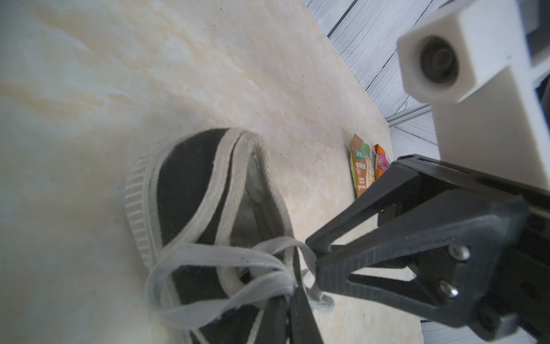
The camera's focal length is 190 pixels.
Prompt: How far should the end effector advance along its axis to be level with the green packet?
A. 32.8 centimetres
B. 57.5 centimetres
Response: A.

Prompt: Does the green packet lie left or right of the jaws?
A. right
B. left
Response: A.

